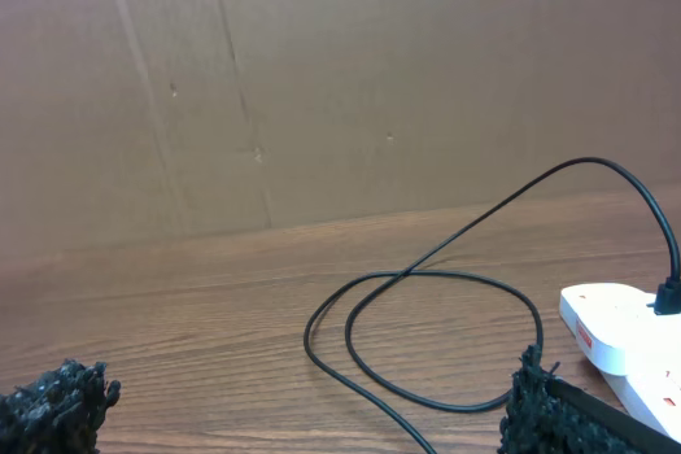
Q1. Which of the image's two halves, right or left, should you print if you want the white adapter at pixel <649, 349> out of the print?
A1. left

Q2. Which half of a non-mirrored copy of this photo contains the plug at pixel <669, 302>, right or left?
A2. right

